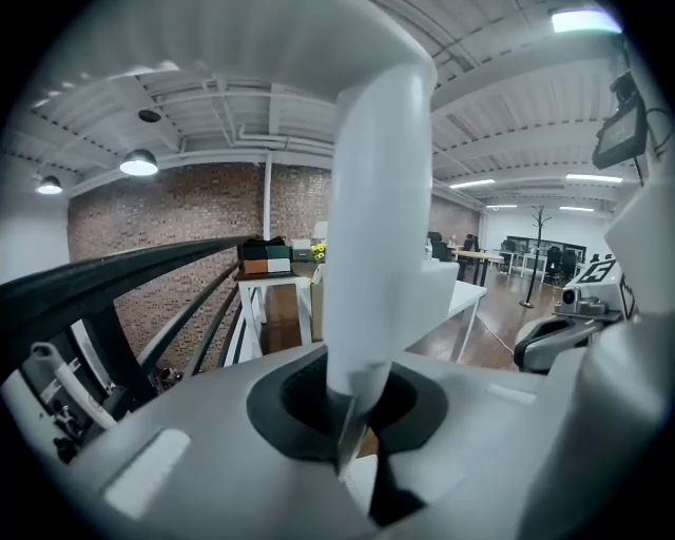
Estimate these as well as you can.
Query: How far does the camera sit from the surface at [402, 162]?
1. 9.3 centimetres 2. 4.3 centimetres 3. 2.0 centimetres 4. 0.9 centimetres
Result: 2
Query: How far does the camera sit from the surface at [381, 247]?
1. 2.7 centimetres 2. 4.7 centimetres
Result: 2
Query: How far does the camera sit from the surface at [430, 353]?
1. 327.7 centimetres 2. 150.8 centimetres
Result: 2
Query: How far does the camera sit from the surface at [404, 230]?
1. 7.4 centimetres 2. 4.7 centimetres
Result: 2
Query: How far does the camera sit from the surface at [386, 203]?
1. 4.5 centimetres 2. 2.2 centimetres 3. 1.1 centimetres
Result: 1
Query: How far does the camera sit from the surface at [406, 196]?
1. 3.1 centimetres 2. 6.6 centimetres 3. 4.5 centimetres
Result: 3
